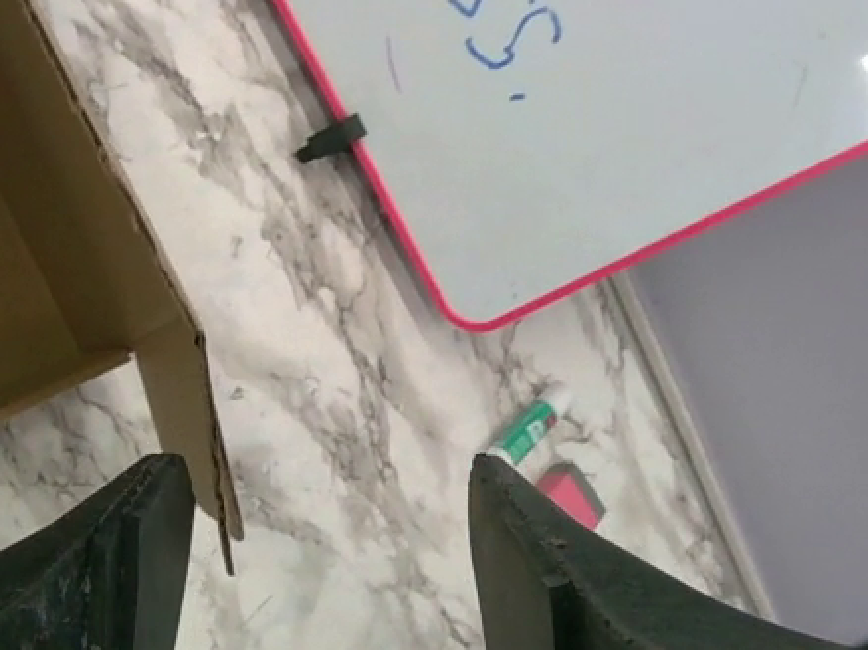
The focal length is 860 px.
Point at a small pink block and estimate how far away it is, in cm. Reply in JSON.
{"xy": [565, 476], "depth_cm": 53.9}
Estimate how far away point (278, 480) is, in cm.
45.6
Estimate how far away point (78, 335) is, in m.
0.40
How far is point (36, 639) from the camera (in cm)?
7.8
